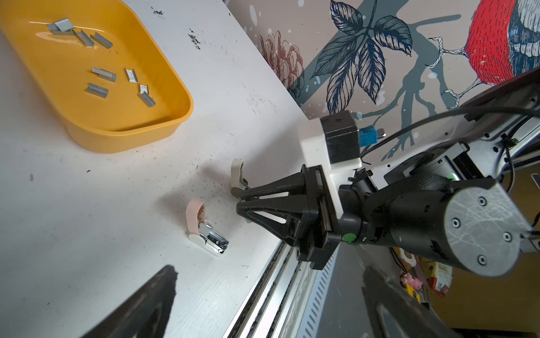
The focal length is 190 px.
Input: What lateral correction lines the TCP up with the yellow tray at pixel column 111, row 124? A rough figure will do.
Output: Left 0.23 metres.
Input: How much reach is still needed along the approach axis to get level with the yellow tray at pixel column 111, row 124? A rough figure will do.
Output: Roughly 0.22 metres.
